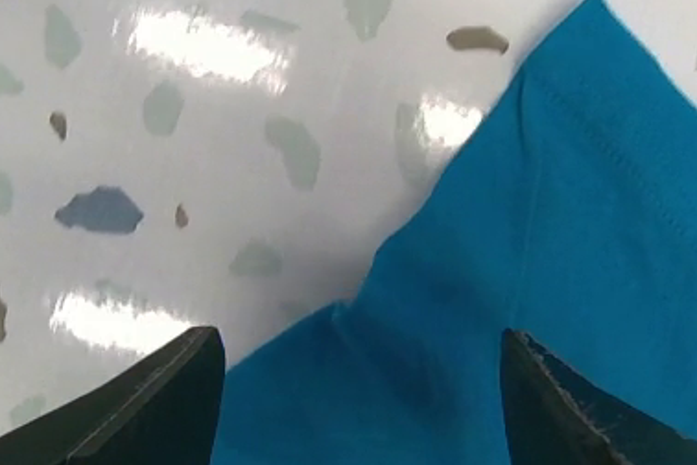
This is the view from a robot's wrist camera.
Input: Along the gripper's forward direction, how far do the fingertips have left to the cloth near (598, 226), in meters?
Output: Around 0.034 meters to go.
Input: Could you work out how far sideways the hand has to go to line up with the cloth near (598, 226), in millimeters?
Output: Approximately 56 millimeters to the right.
